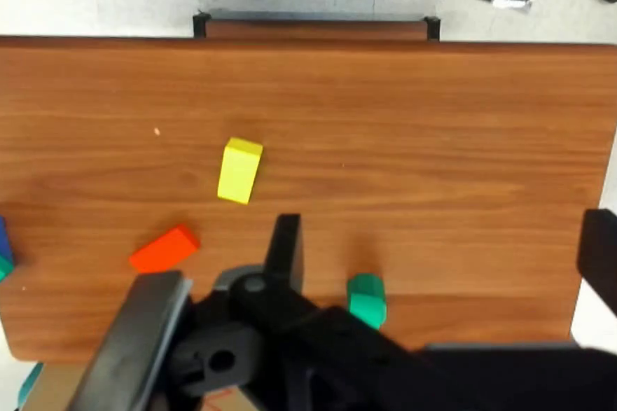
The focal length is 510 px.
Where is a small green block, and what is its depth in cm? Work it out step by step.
Position in the image: (370, 297)
Edges: (348, 301), (385, 301)
Apparent span = 385 - 348 = 37 px
True span ≈ 3.4 cm
Depth = focal length · true span / apparent span = 510 · 3.4 / 37 = 46.9 cm
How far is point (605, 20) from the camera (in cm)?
118.4
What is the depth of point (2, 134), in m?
0.457
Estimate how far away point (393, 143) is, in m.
0.460
